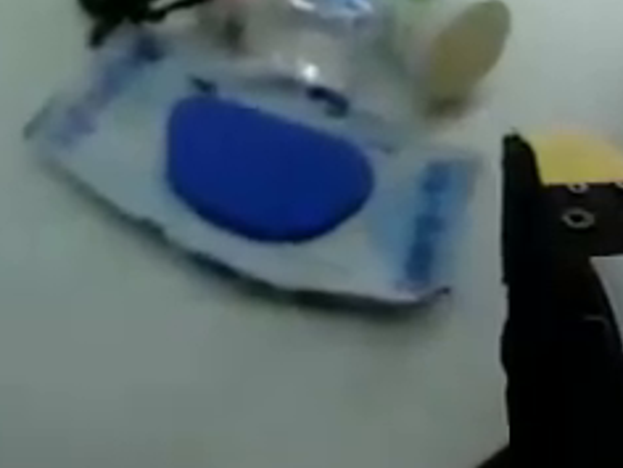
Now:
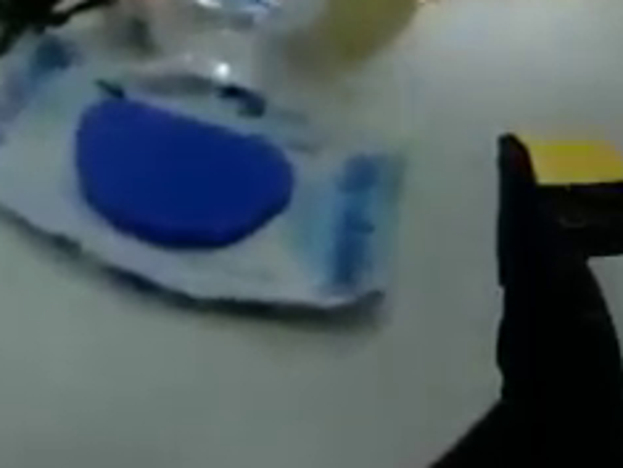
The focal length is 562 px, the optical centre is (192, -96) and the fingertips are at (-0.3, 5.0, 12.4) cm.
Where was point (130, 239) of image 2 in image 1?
[214, 228]
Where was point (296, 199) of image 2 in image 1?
[375, 198]
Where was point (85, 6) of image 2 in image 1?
[182, 4]
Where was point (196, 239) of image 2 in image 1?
[277, 231]
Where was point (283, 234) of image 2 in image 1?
[361, 230]
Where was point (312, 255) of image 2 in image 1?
[388, 252]
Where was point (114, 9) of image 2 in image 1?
[210, 8]
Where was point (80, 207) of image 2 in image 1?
[167, 195]
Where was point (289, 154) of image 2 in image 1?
[369, 155]
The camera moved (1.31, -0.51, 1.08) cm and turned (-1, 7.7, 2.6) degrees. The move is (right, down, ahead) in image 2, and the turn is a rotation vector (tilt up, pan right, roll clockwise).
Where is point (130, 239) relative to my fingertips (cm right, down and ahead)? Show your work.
In image 1: (214, 228)
Lens distortion: too large to triangulate
Estimated depth ≈ 21.0 cm
Right of the camera ≈ -2.6 cm
Down from the camera ≈ 14.4 cm
Offset = (right, down, depth) - fingertips = (-2.6, 14.4, 21.0) - (-0.3, 5.0, 12.4) = (-2.3, 9.4, 8.6) cm
Would the fingertips close on that exact spot? no
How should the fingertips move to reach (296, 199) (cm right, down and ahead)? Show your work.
In image 1: (375, 198)
Lens distortion: too large to triangulate
Estimated depth ≈ 23.5 cm
Right of the camera ≈ 4.9 cm
Down from the camera ≈ 13.9 cm
Offset = (right, down, depth) - fingertips = (4.9, 13.9, 23.5) - (-0.3, 5.0, 12.4) = (5.2, 8.9, 11.1) cm
Would the fingertips close on that exact spot? no
